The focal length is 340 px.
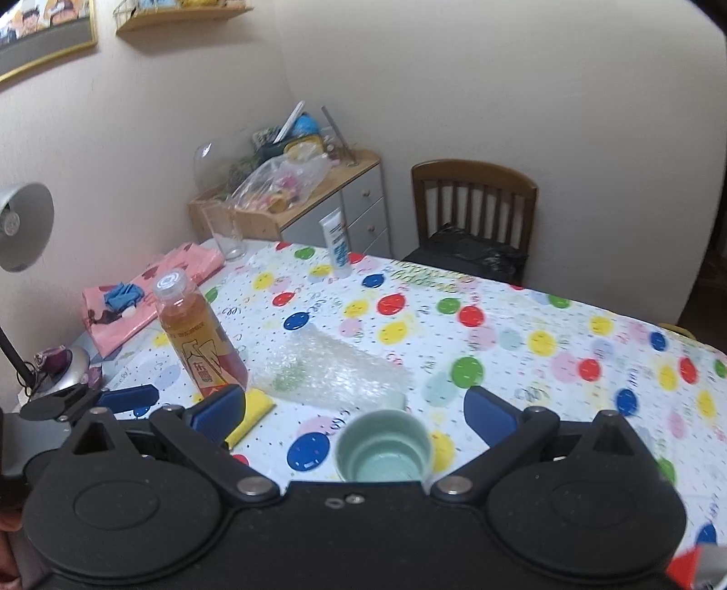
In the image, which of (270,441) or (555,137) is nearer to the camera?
(270,441)

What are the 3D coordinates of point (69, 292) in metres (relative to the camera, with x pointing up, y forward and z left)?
(0.043, 0.598, 0.693)

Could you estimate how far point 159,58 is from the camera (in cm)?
61.8

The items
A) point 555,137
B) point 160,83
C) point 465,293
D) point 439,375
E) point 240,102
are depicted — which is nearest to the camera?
point 439,375

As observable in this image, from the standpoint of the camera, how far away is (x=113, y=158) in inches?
24.44

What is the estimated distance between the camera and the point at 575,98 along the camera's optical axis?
698 millimetres

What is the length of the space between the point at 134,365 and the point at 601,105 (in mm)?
1329

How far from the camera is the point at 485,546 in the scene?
4.0cm

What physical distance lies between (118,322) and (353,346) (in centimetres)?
51.5

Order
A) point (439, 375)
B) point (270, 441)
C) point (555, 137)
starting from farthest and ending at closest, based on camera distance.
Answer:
1. point (555, 137)
2. point (439, 375)
3. point (270, 441)

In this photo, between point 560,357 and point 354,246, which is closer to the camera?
point 560,357

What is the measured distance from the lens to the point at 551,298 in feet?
1.568

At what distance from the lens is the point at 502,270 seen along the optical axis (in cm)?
96.2

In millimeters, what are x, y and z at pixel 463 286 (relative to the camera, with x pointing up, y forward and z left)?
(39, 537, -175)

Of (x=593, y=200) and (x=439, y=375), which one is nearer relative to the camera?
(x=439, y=375)

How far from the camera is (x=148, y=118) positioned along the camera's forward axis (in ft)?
2.196

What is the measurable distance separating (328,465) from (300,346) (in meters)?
0.195

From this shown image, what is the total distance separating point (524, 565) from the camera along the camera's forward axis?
0.114 feet

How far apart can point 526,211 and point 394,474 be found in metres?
0.907

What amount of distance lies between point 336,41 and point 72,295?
113.2 cm

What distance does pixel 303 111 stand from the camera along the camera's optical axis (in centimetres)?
112.5

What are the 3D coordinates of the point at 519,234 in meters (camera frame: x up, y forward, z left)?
(0.249, 1.006, -0.535)

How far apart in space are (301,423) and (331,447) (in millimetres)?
51
